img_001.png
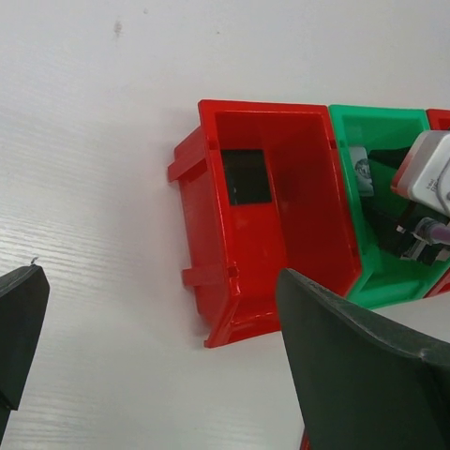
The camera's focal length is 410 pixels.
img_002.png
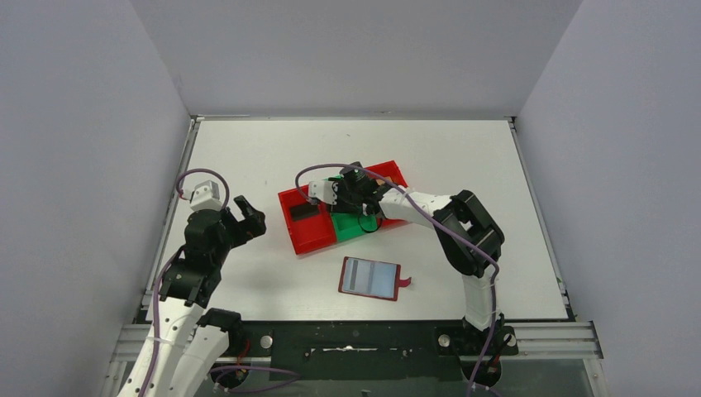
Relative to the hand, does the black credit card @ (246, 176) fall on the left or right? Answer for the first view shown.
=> right
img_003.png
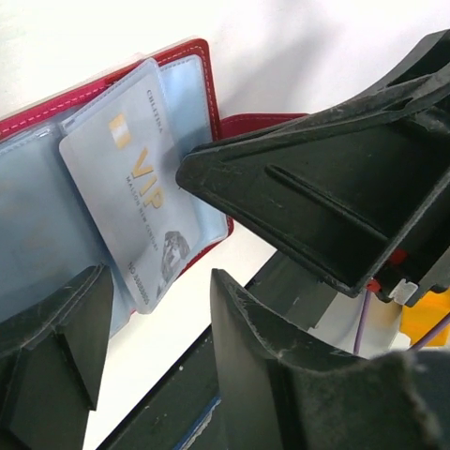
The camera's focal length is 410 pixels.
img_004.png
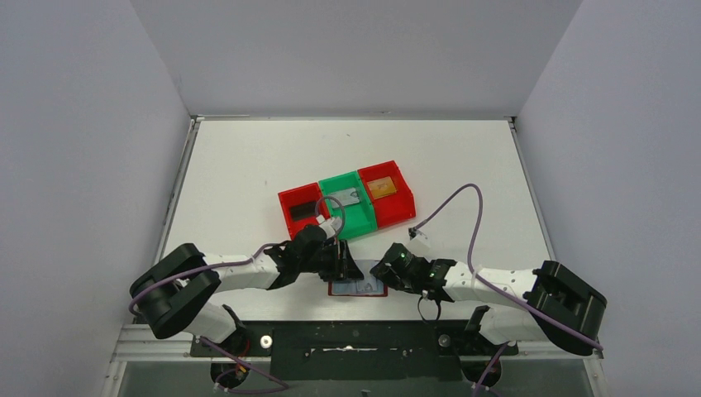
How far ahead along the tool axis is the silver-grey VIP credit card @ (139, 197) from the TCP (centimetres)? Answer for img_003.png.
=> 3.2
